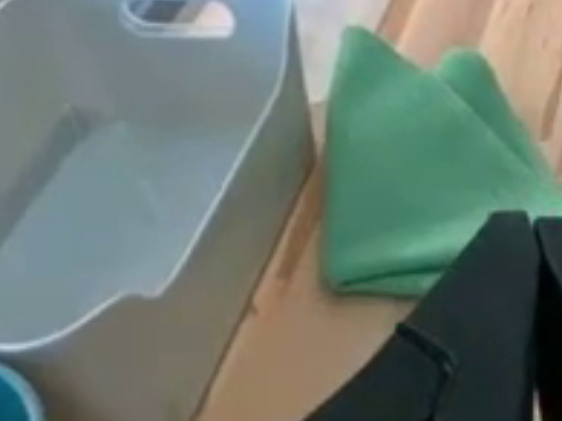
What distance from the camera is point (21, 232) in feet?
1.43

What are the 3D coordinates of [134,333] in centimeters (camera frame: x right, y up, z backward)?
(-4.3, -3.6, -29.9)

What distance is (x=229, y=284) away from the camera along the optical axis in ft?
1.17

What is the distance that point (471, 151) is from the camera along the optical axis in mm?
384

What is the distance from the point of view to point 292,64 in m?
0.39

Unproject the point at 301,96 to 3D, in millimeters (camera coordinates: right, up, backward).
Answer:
(9, 49, -398)

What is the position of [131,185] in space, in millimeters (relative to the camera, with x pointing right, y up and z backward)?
(-66, 12, -446)

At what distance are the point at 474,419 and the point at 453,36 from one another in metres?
0.43

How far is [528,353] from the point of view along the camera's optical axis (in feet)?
0.24

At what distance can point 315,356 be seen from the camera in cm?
35.0

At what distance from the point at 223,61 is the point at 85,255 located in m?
0.10

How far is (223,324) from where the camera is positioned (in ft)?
1.17

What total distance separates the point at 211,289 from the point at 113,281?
79 millimetres

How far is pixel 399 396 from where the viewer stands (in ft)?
0.22

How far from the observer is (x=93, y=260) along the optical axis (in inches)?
16.47

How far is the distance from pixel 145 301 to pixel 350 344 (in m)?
0.09

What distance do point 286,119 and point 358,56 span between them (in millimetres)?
56
